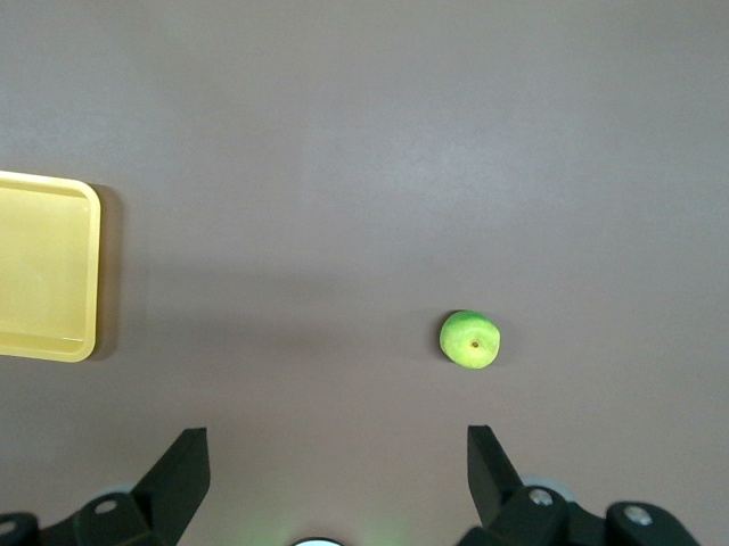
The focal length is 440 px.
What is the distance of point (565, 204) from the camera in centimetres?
63.2

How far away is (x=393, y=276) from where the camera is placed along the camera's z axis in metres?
0.649

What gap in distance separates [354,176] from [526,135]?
0.818 ft

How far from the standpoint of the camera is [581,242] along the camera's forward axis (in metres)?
0.640

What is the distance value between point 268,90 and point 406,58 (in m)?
0.196

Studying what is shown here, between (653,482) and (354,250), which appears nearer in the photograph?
(354,250)

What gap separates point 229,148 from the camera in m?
0.623

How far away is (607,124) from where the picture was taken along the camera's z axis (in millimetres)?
616

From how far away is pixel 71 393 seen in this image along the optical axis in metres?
0.674

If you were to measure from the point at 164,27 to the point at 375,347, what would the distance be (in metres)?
0.540

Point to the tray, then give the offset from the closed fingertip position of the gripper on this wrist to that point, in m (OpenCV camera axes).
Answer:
(95, 273), offset (-0.373, -0.061, 0.452)

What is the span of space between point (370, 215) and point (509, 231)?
0.665 feet

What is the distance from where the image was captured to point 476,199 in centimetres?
63.2

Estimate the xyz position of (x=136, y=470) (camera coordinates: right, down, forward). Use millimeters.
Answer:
(-366, 310, 692)

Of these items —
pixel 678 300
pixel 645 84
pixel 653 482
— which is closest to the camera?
pixel 645 84

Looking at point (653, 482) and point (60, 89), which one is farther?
point (653, 482)

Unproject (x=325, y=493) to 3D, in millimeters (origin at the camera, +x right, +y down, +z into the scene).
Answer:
(-67, 347, 697)

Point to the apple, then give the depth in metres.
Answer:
[469,338], 0.598 metres

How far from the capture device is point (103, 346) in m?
0.664
